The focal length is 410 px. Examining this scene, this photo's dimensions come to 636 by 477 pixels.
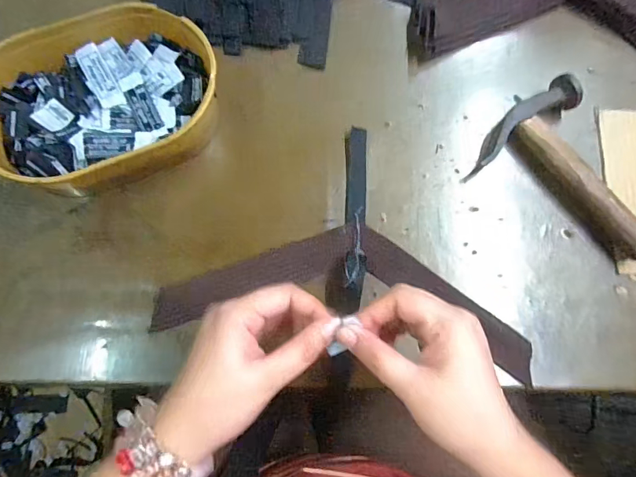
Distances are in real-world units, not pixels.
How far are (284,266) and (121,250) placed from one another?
0.14 metres

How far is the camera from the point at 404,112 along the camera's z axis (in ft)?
1.30

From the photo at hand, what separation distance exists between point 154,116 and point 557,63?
0.39 meters

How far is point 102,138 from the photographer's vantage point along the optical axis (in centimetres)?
33.4

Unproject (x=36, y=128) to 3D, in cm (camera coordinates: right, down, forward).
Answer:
(-22.9, -9.0, 33.7)

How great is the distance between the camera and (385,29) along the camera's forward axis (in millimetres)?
407

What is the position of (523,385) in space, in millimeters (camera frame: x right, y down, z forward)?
(168, 121, 341)

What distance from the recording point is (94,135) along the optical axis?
0.33 metres

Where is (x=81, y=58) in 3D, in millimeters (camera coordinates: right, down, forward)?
(-197, -150, 343)

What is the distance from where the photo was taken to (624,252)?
1.183ft

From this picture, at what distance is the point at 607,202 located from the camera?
0.35 meters

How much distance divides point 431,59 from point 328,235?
20.7 cm

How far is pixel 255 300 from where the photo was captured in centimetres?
25.1

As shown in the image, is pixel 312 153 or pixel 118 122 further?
pixel 312 153

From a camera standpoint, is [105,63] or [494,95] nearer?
[105,63]

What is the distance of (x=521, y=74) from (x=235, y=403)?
1.288 ft

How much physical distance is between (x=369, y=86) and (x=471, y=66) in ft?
0.34

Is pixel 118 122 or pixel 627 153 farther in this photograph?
pixel 627 153

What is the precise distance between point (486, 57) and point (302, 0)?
7.34 inches

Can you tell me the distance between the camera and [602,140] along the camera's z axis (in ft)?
1.30

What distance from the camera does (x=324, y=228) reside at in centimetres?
36.2
